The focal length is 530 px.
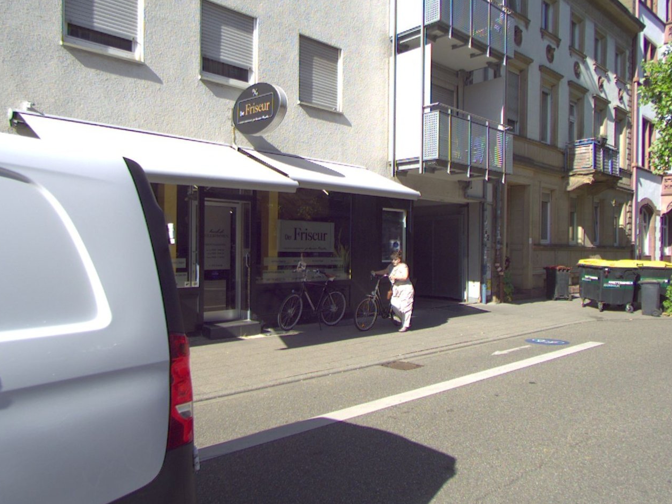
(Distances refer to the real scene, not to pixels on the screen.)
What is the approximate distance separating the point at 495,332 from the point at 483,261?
4.91 metres

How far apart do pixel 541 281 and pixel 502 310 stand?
4739 mm

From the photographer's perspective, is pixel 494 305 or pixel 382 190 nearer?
pixel 382 190

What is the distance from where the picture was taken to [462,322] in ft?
37.8

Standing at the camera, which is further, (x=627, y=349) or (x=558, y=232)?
(x=558, y=232)

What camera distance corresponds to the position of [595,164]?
18.5m

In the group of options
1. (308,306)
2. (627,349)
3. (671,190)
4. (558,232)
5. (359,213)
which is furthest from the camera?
(671,190)

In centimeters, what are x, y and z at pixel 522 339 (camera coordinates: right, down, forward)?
(336, 152, 998)

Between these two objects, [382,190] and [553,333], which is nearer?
[382,190]

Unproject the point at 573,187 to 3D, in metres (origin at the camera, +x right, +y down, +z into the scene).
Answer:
(8.12, -2.15, 19.11)

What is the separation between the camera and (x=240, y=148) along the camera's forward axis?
29.7ft

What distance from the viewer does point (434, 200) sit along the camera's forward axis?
16411 mm

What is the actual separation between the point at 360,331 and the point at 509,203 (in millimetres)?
9808

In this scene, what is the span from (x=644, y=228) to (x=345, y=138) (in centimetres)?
1945

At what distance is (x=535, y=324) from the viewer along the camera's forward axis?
39.5ft

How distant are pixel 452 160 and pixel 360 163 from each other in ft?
6.97

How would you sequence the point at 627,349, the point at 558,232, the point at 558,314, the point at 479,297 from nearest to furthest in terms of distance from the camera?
1. the point at 627,349
2. the point at 558,314
3. the point at 479,297
4. the point at 558,232

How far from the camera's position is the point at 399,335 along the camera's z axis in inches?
383

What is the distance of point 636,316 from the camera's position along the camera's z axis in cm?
1409

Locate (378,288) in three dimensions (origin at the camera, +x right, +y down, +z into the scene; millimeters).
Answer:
(807, 665, 10260)

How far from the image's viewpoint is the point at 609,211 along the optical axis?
72.7ft

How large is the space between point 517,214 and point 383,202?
286 inches

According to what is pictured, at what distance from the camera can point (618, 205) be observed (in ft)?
74.9
